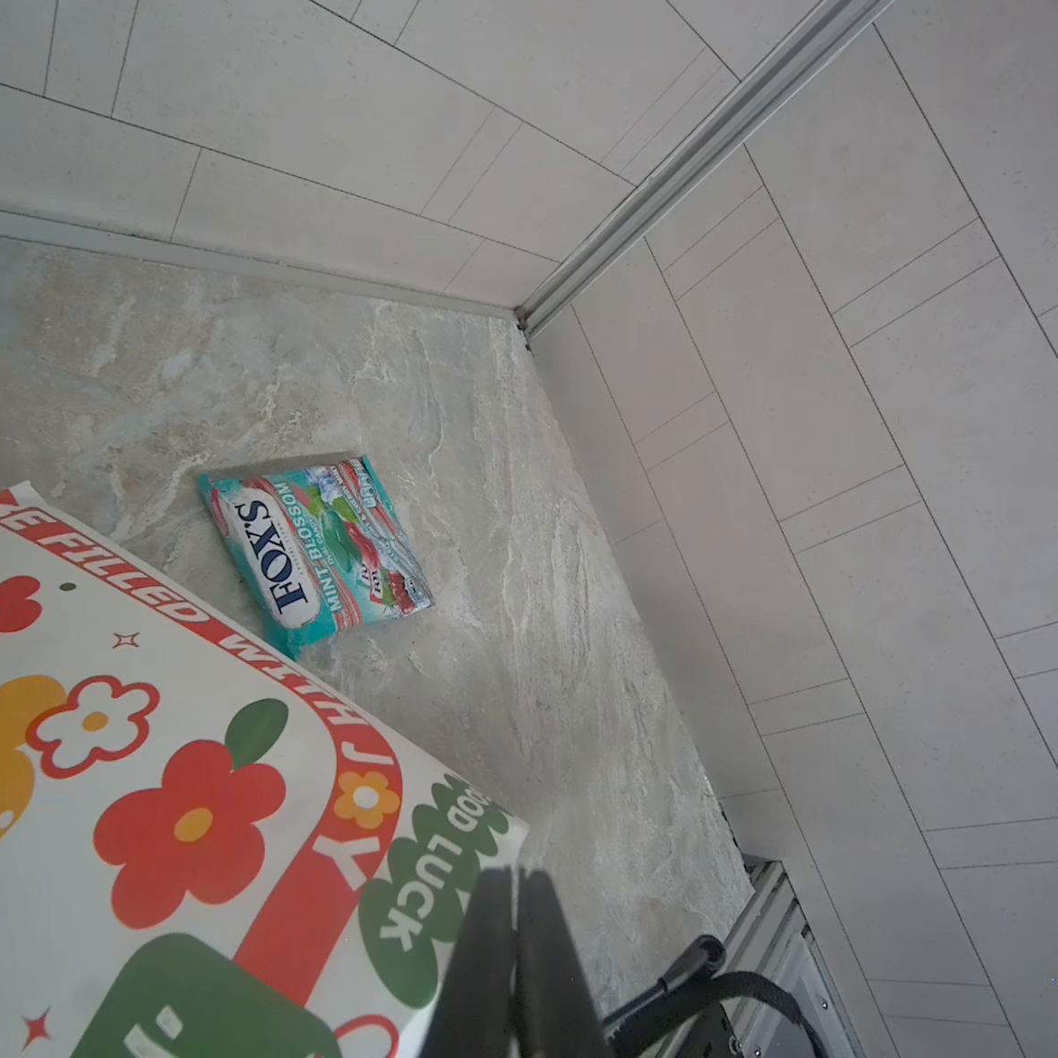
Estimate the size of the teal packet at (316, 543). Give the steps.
Physical span ~ 12.7 cm
Edge pixels: (284, 471), (354, 627)
Span in pixels = sqrt((354 - 284)**2 + (627 - 471)**2) = 171 px
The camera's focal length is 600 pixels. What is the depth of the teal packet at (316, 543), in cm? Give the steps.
Depth = focal length * physical span / span in pixels = 600 * 12.7 / 171 = 44.6 cm
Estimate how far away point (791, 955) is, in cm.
67.8
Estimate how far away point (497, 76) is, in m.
0.498
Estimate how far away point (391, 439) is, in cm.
57.1
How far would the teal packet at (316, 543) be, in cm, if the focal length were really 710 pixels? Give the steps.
Depth = focal length * physical span / span in pixels = 710 * 12.7 / 171 = 52.7 cm
